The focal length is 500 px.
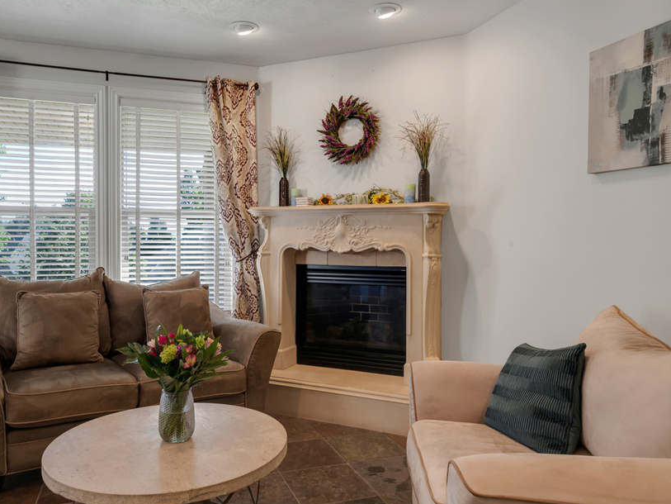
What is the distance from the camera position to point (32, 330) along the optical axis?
9.12 ft

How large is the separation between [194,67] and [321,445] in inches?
123

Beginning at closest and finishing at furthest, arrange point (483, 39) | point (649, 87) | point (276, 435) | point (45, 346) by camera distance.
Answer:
1. point (276, 435)
2. point (649, 87)
3. point (45, 346)
4. point (483, 39)

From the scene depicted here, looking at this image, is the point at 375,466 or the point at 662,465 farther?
the point at 375,466

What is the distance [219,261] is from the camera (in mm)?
4196

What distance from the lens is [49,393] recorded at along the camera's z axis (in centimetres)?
245

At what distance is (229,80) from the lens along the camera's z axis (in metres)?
4.06

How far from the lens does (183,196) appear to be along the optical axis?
4.06 meters

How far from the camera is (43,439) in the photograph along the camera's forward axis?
2451mm

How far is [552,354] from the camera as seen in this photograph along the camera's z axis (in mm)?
2024

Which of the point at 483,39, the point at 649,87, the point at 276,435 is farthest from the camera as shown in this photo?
the point at 483,39

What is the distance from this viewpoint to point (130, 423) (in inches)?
80.6

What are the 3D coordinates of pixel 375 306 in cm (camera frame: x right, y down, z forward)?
(31, 43, 397)

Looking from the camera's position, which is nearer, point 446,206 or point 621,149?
point 621,149

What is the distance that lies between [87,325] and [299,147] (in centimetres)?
213

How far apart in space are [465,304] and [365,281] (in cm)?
80

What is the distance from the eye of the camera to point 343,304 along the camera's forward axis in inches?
161

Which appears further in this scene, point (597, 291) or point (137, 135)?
point (137, 135)

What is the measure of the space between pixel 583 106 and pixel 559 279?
3.11ft

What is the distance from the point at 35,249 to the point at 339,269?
92.0 inches

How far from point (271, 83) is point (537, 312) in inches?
109

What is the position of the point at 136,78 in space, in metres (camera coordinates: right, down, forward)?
(-1.60, -1.39, 3.88)

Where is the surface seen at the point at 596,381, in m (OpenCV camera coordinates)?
(0.91, 0.45, 1.82)
